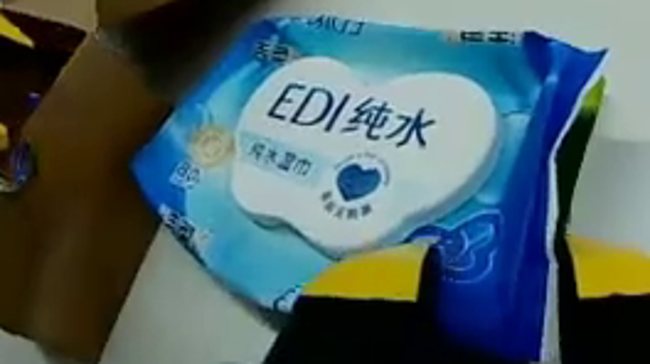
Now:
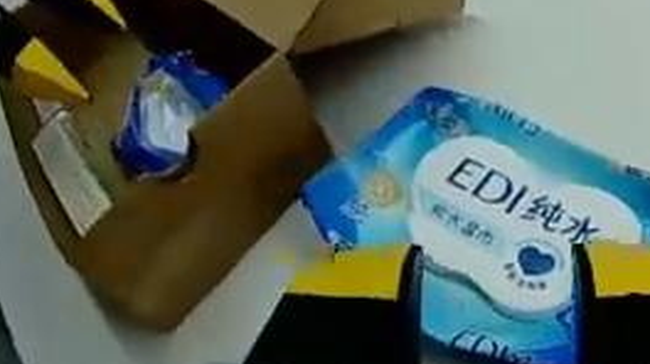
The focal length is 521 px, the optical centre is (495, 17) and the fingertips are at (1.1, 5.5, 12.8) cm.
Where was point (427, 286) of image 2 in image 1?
[256, 244]
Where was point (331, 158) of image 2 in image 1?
[160, 127]
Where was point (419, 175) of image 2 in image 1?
[243, 119]
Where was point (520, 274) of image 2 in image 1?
[340, 201]
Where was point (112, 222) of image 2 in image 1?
out of view
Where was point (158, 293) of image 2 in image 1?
[57, 318]
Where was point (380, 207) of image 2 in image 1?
[211, 167]
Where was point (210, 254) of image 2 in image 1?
[96, 266]
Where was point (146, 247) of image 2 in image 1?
[24, 269]
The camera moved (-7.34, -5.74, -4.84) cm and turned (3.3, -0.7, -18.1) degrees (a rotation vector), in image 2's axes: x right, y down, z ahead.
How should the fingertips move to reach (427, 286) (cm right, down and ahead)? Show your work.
Same point in image 1: (256, 244)
Lens distortion: too large to triangulate
Depth by eye ≈ 19.7 cm
Right of the camera ≈ -2.9 cm
Down from the camera ≈ 11.3 cm
Offset = (right, down, depth) - fingertips = (-2.9, 11.3, 19.7) - (1.1, 5.5, 12.8) = (-4.0, 5.8, 6.9) cm
Is that point where the fingertips would close? no
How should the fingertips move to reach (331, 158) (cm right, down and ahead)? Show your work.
Same point in image 1: (160, 127)
Lens distortion: too large to triangulate
Depth by eye ≈ 28.8 cm
Right of the camera ≈ -9.7 cm
Down from the camera ≈ 8.3 cm
Offset = (right, down, depth) - fingertips = (-9.7, 8.3, 28.8) - (1.1, 5.5, 12.8) = (-10.8, 2.8, 16.0) cm
Is that point where the fingertips would close? no
